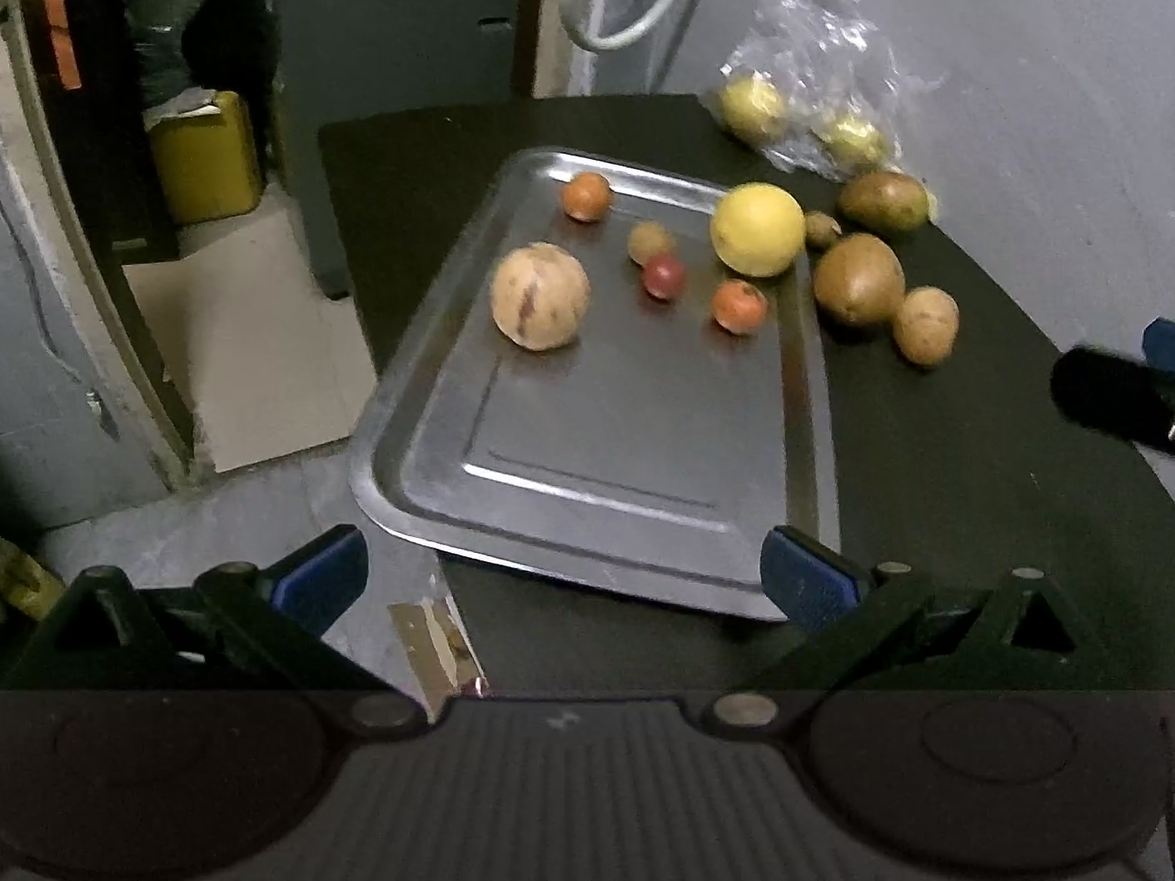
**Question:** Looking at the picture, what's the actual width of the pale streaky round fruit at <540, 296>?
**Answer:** For the pale streaky round fruit at <540, 296>, the width is 1.9 inches.

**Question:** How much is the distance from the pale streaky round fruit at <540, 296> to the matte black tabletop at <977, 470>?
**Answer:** The Euclidean distance from the pale streaky round fruit at <540, 296> to the matte black tabletop at <977, 470> measures 10.3 inches.

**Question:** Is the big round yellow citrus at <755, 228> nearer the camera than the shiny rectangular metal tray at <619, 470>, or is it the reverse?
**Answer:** For the big round yellow citrus at <755, 228> versus the shiny rectangular metal tray at <619, 470>, closer to the camera is the shiny rectangular metal tray.

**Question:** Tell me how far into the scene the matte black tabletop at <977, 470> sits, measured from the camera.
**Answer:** The matte black tabletop at <977, 470> appears at a camera distance of 11.4 inches.

